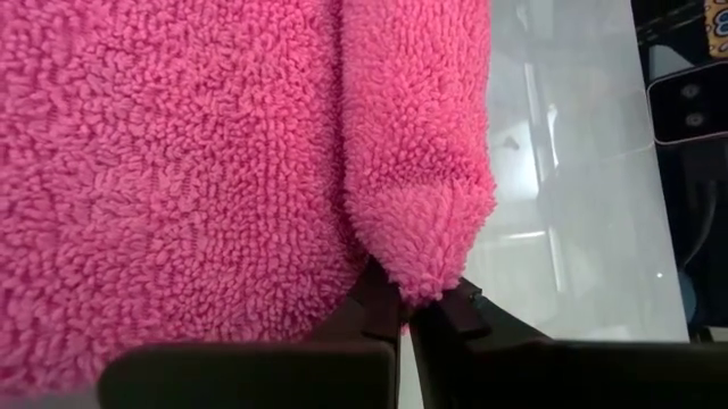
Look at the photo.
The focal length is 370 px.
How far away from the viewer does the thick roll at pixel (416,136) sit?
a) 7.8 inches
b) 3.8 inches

b

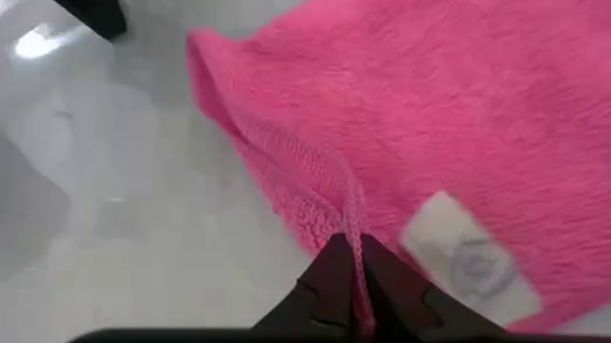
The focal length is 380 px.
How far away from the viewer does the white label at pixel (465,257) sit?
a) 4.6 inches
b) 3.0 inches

a

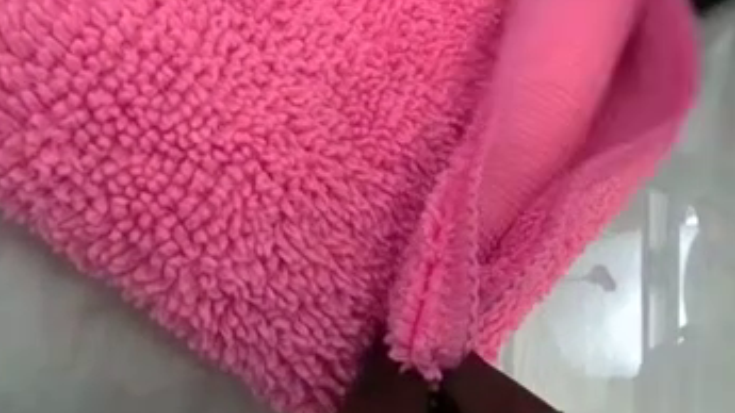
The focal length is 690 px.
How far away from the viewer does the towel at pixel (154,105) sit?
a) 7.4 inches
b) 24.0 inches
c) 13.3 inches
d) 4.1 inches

d

